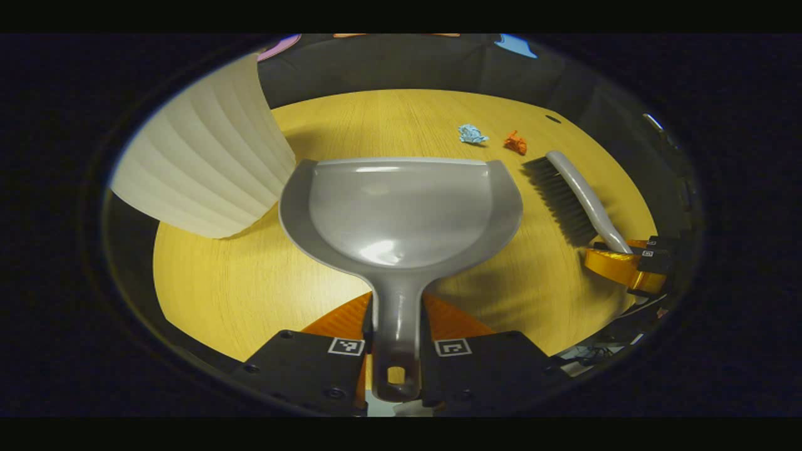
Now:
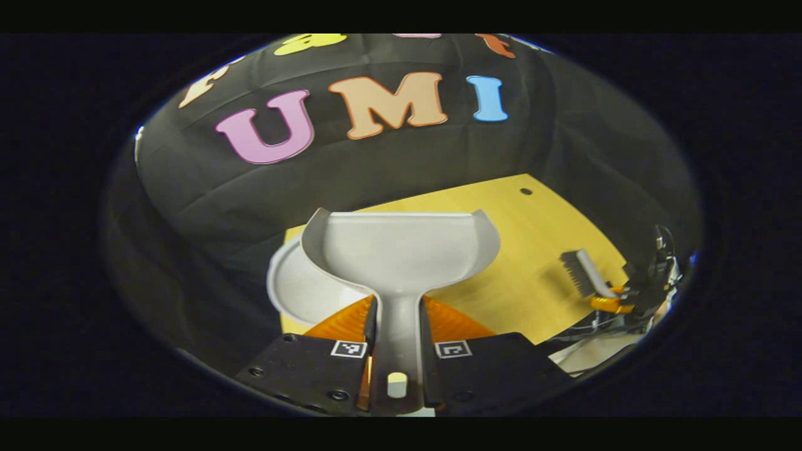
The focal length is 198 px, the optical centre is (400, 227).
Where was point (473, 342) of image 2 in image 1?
on the gripper
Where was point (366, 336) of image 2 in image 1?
on the gripper
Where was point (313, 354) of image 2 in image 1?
on the gripper
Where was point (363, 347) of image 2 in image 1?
on the gripper
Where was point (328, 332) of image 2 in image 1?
on the gripper
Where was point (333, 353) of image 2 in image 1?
on the gripper
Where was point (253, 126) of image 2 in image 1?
out of view
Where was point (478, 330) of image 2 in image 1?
on the gripper
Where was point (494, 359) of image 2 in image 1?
on the gripper
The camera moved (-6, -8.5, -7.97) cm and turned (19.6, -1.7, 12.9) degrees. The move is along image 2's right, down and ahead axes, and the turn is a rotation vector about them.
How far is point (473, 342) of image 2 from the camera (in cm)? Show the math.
Match in image 1: it moves with the camera, so can't triangulate
Depth by eye ≈ 6.9 cm
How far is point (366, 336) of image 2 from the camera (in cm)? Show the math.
Match in image 1: it moves with the camera, so can't triangulate
Depth by eye ≈ 8.3 cm
